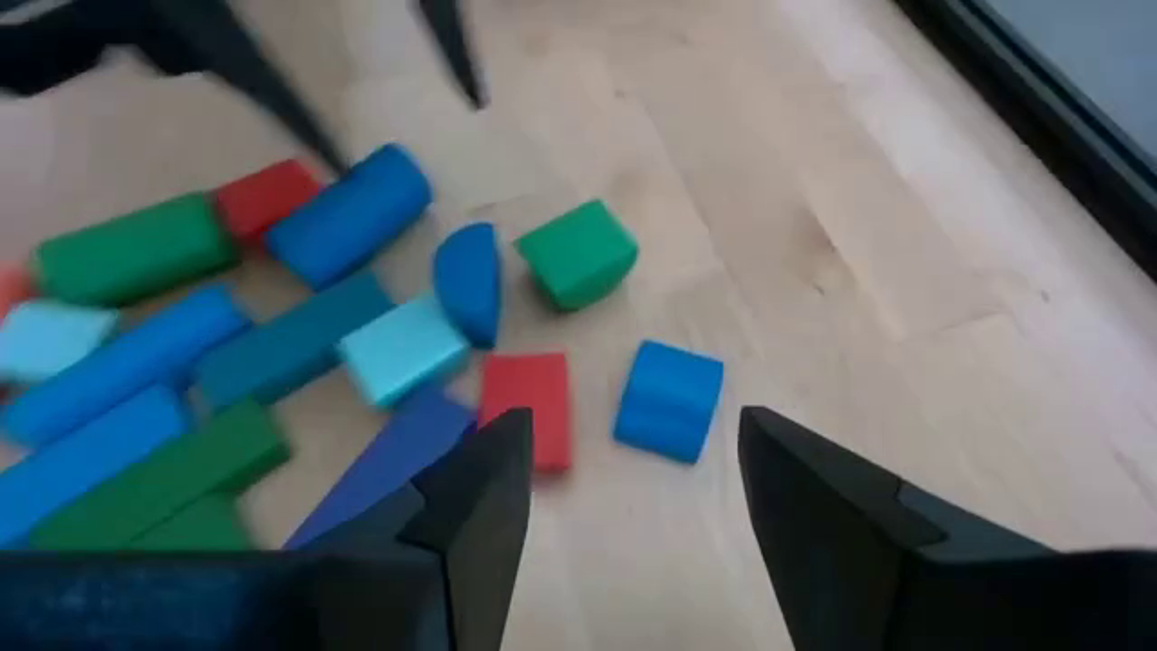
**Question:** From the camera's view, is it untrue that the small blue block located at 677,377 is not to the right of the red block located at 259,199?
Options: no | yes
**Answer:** yes

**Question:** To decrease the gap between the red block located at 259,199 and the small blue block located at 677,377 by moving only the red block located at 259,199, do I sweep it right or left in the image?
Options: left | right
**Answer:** right

